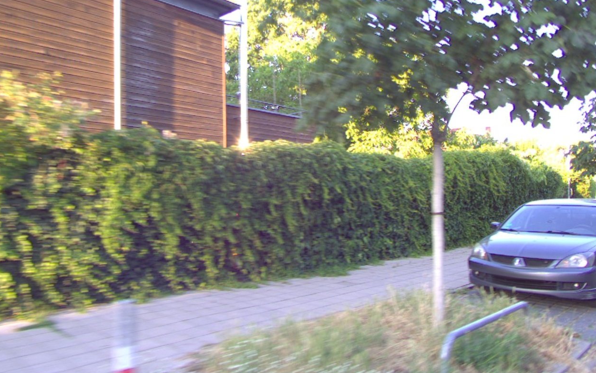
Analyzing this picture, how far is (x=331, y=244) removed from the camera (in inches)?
372

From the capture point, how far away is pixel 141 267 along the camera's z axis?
6.53 metres

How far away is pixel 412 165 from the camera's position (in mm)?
11697

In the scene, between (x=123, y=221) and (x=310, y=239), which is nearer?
(x=123, y=221)

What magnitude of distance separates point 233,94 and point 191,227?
6.21 m

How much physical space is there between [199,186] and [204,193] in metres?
0.14

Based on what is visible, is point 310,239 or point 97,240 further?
point 310,239

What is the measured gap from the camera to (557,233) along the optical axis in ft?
24.1

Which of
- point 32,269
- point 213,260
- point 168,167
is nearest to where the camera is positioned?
point 32,269

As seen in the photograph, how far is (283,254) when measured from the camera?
8433 millimetres

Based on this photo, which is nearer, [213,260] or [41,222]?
[41,222]

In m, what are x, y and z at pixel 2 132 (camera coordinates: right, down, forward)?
(-3.55, -0.63, 5.31)

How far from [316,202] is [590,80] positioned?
17.7ft

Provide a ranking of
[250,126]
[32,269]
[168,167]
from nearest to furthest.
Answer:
1. [32,269]
2. [168,167]
3. [250,126]

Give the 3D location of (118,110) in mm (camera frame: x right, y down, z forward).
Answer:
(-3613, -1469, 9164)

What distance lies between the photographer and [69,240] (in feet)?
18.5

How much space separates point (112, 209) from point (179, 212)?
134 cm

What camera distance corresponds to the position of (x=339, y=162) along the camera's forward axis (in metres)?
9.24

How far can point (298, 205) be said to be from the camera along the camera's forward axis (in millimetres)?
8830

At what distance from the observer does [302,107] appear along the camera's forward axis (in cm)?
509

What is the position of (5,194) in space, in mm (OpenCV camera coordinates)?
(-3517, 86, 5314)

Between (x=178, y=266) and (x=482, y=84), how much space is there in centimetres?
462

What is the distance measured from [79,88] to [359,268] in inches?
251
